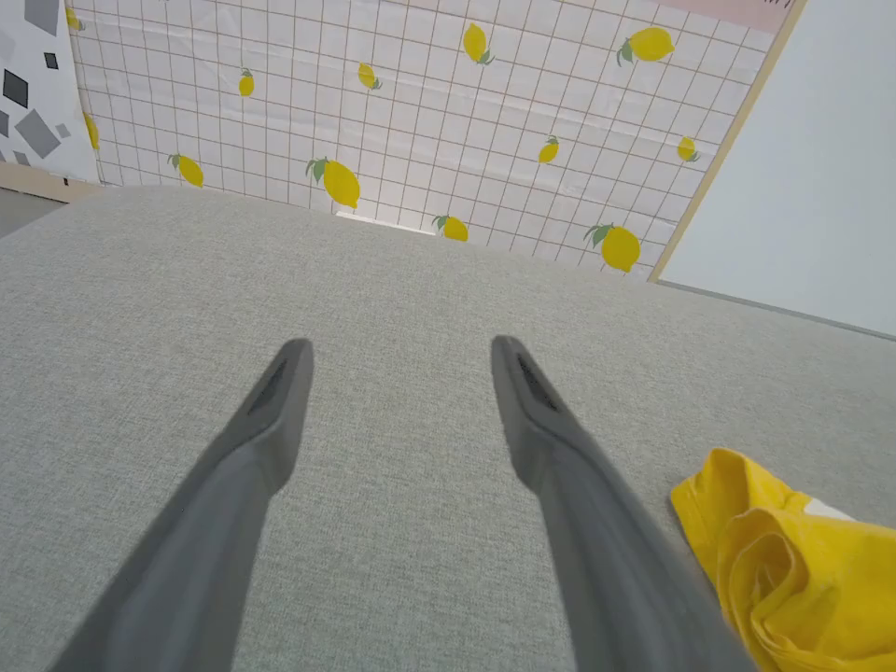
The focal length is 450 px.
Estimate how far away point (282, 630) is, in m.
0.163
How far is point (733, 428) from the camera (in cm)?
27.5
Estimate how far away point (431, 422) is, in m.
0.244
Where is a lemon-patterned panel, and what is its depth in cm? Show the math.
Pixel: (398, 112)
Edge pixels: (98, 139), (724, 139)
Apparent span = 724 - 98 = 626 px
Real span ≈ 125.8 cm
Distance = focal length × real span / apparent span = 450 × 125.8 / 626 = 90.4 cm
